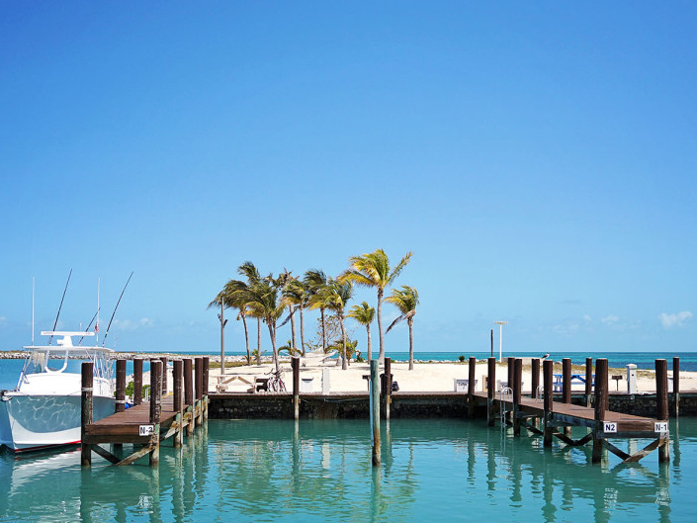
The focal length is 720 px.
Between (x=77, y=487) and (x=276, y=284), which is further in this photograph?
(x=276, y=284)

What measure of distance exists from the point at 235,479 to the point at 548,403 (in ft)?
35.3

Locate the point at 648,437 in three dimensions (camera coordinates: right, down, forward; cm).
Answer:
(835, 491, 1977)

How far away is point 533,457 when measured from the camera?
22.9 metres

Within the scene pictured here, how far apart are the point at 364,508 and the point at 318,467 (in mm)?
5323

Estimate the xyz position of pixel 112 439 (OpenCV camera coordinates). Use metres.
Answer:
(-6.28, 4.74, 19.26)

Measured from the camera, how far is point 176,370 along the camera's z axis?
2353 cm

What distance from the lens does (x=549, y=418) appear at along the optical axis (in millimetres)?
23685

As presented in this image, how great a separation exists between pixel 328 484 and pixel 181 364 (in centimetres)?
788

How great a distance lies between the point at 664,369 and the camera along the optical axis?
67.5 ft

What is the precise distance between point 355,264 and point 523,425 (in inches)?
795

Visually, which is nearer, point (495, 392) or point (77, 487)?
point (77, 487)

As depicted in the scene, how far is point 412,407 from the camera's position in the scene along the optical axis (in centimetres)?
3157

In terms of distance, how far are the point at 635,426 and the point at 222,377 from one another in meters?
24.2

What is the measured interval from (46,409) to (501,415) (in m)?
16.2

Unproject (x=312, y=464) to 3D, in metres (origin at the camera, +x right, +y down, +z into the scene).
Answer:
(-1.08, 6.16, 21.80)

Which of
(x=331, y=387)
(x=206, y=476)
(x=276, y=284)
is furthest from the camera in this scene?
(x=276, y=284)

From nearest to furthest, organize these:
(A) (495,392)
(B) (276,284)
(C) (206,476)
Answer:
(C) (206,476) → (A) (495,392) → (B) (276,284)

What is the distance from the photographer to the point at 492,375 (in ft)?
96.7

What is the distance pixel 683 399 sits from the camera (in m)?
32.7

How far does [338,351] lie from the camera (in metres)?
54.1

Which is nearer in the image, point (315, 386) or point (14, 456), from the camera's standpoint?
point (14, 456)

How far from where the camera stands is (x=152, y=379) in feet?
65.4
